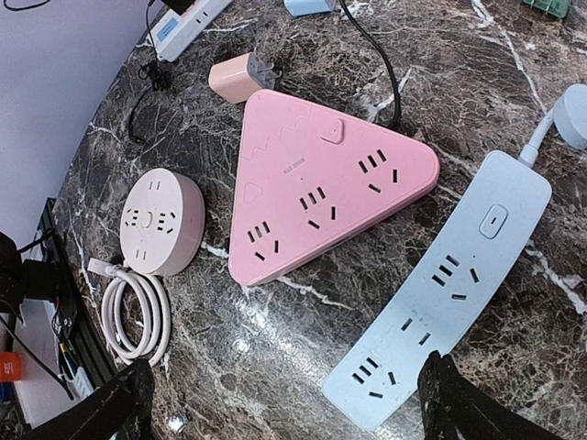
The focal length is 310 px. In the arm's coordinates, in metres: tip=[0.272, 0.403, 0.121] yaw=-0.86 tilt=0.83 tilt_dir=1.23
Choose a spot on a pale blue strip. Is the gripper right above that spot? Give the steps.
Pale blue strip: pixel (441, 294)
Spot straight below the gripper: (355, 345)
Gap right in the picture ≈ 0.048 m
Gap up in the picture ≈ 0.026 m
Picture right, in the arm's axes = (cos(yaw), sin(yaw)) = (cos(-0.86), sin(-0.86)) = (0.652, -0.758)
Picture up, in the arm's axes = (-sin(yaw), cos(yaw)) = (0.758, 0.652)
Move = gap right · picture right + gap up · picture up = 0.048 · (0.652, -0.758) + 0.026 · (0.758, 0.652) = (0.051, -0.019) m
Goal = tip + move = (0.272, 0.403) + (0.051, -0.019) = (0.323, 0.384) m
Length of the move = √(0.051² + (-0.019)²) = 0.054 m
Lined up (within 0.02 m)? 0.054 ≥ 0.02, so no
